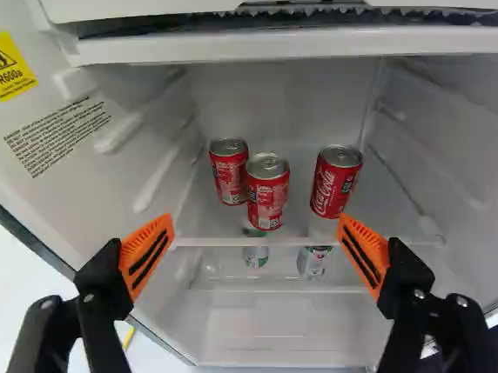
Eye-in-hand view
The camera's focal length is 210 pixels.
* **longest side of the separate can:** 11.1 cm
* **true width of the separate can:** 5.2 cm
